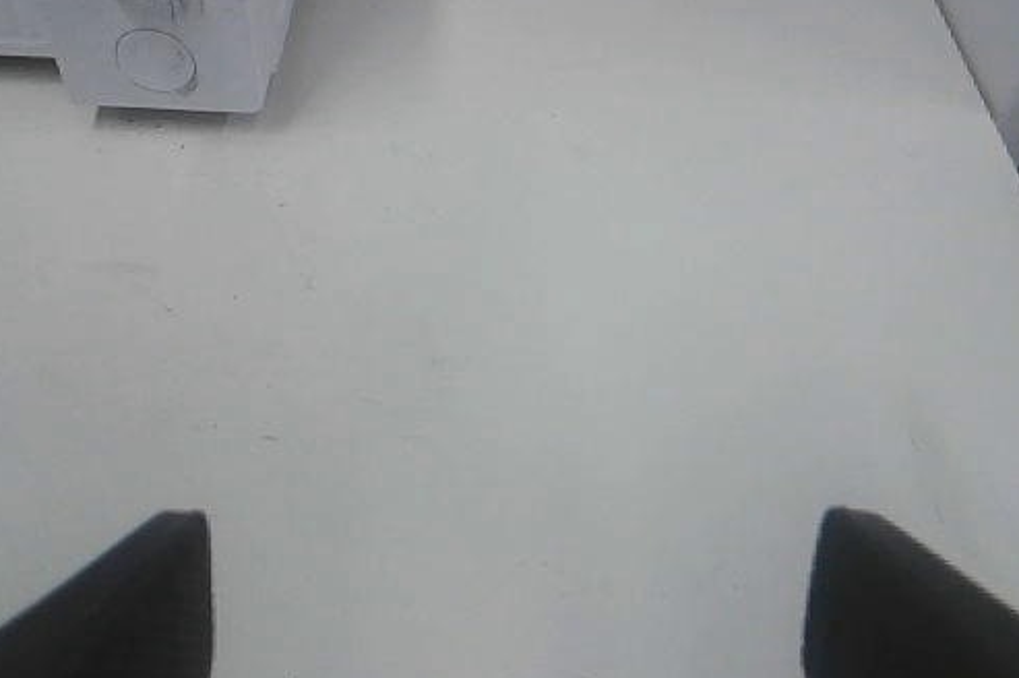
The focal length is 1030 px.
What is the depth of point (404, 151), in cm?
52.3
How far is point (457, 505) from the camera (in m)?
0.40
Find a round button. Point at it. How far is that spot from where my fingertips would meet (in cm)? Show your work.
Where the fingertips would meet: at (516, 585), depth: about 12.0 cm
Round button: at (153, 60), depth: about 48.3 cm
Forward = object depth - fingertip depth = 48.3 - 12.0 = 36.3 cm
Right of the fingertips: about -16.8 cm
Down from the fingertips: about -15.0 cm
Distance = sqrt(forward^2 + right^2 + down^2) = sqrt(36.3^2 + (-16.8)^2 + (-15.0)^2) = 42.7 cm
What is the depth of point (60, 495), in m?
0.39
